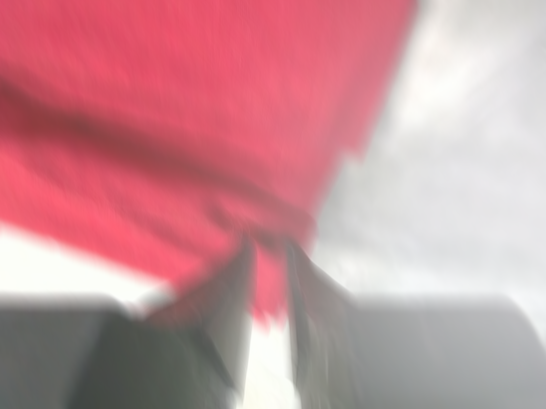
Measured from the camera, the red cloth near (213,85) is 12.2cm away.
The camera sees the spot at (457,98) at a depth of 10.5cm.
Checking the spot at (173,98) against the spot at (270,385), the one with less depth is the spot at (173,98).
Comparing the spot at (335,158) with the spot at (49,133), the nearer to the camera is the spot at (335,158).
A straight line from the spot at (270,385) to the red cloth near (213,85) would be 23.4cm long.
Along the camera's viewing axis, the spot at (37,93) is 14.4cm out.
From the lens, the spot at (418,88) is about 10.6cm away.
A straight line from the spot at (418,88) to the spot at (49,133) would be 15.3cm long.
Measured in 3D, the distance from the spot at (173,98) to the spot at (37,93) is 6.6cm.
